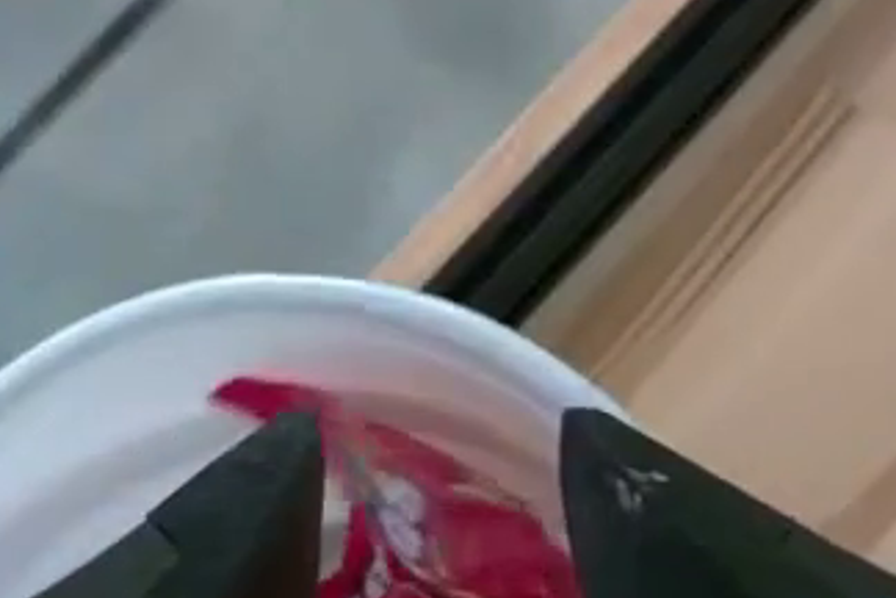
Question: If the image is split into two equal columns numbered 0 and 1 from the left, which holds the white cup located at (x=120, y=386), column 0 or column 1?
Answer: column 0

Question: If the picture stays fixed, which way must the frame move to put the white cup located at (x=120, y=386) in the centre, right or left?
Answer: left

